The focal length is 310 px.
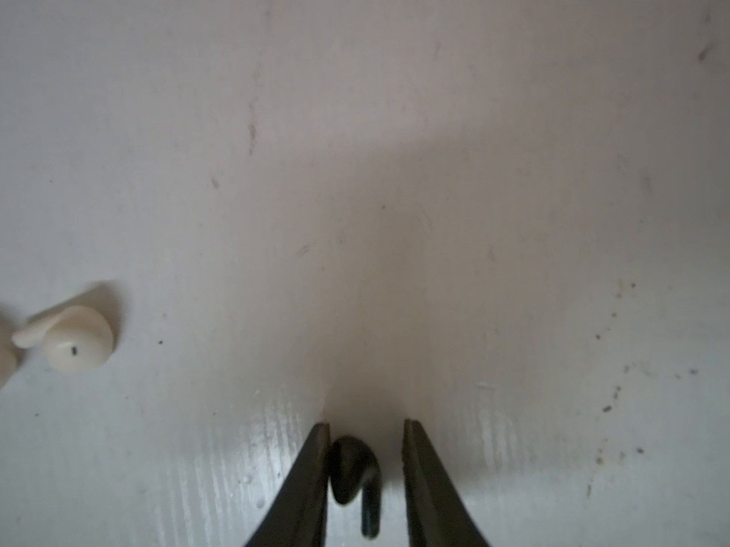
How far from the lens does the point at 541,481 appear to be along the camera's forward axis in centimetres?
9.9

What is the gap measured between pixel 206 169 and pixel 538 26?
10.3 cm

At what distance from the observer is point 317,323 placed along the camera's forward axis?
3.78 inches

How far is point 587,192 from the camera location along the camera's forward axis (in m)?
0.089

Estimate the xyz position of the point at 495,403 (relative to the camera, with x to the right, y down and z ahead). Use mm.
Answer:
(41, 38, 97)

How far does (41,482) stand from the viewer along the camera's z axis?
0.332 ft

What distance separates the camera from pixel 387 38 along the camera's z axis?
0.087 meters

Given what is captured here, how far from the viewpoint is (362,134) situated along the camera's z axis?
3.51 inches

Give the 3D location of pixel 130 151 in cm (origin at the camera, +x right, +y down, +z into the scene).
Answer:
(-6.9, -3.4, 9.0)

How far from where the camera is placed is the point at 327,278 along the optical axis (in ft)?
0.309

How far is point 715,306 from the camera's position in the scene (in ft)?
0.298

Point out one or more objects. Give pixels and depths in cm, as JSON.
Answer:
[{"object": "small black plastic earbud", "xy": [350, 468], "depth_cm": 9.7}]

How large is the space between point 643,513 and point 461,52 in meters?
0.144

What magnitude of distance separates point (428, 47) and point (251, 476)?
135 mm

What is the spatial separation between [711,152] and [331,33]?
0.114 meters
